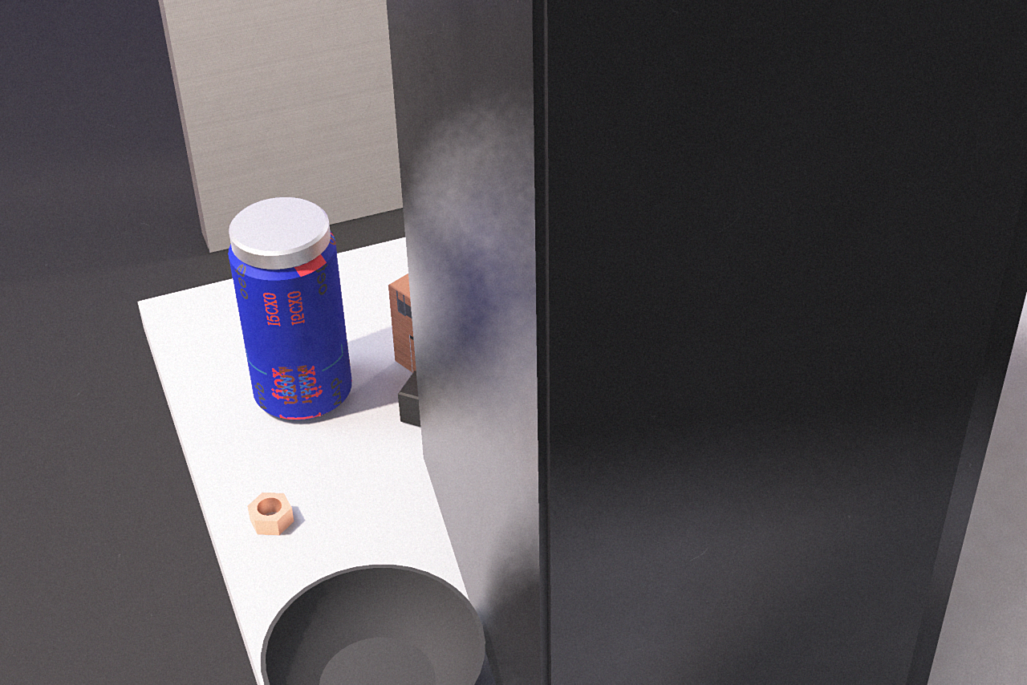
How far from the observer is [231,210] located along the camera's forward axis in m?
2.537

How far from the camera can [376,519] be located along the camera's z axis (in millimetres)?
984

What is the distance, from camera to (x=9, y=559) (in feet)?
6.686

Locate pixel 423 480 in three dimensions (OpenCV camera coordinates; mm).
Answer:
(-61, 93, 1011)

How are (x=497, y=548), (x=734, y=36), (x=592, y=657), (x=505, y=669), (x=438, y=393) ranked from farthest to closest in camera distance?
1. (x=438, y=393)
2. (x=505, y=669)
3. (x=497, y=548)
4. (x=592, y=657)
5. (x=734, y=36)

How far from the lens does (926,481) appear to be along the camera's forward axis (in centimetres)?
69.5

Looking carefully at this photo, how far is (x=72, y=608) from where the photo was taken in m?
1.969

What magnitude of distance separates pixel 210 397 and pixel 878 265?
609 mm

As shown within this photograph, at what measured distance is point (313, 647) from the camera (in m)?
0.888

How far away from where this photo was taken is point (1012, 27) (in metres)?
0.543

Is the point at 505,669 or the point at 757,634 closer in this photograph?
the point at 757,634

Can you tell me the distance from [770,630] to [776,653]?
0.020 metres

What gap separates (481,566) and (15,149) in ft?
7.431

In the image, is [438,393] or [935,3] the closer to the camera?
[935,3]

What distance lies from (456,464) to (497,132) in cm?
32.7

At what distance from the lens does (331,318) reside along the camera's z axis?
101.5 cm

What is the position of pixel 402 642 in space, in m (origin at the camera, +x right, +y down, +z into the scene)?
(-0.067, 0.182, 0.899)
